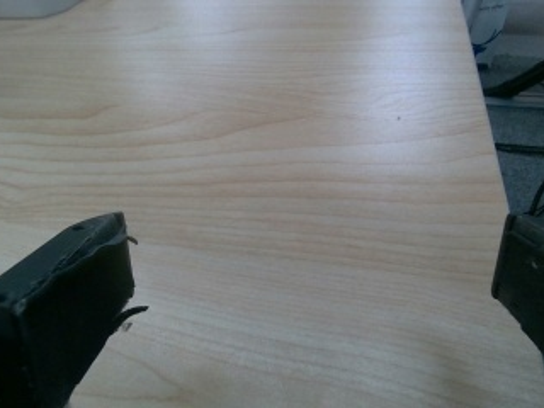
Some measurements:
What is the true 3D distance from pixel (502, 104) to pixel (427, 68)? 1.154m
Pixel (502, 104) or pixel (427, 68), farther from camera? Pixel (502, 104)
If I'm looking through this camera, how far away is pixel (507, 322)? 0.111m
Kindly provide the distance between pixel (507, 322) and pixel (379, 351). 0.041m
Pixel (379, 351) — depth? 0.109m
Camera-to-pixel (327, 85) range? 0.203m
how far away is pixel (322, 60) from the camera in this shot 0.221m
